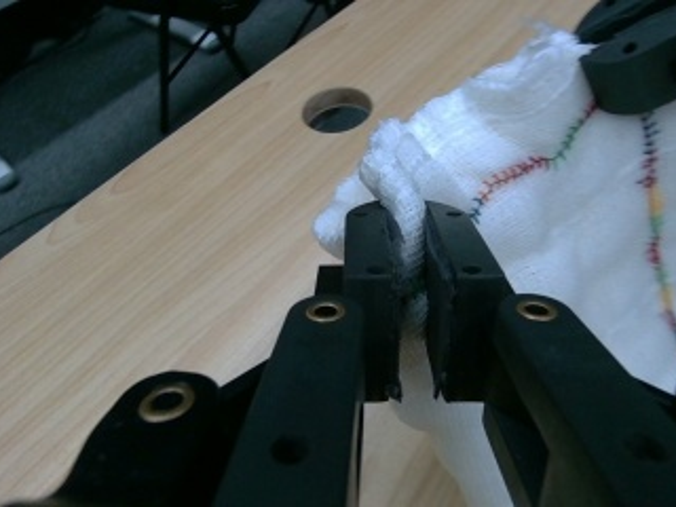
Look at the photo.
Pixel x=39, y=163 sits 144 centimeters from the camera.
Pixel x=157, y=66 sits 167 centimeters from the camera.
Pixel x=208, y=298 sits 25 centimeters from the camera.
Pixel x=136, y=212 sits 30 centimeters from the camera.
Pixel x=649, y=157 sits 12 centimeters from the camera.
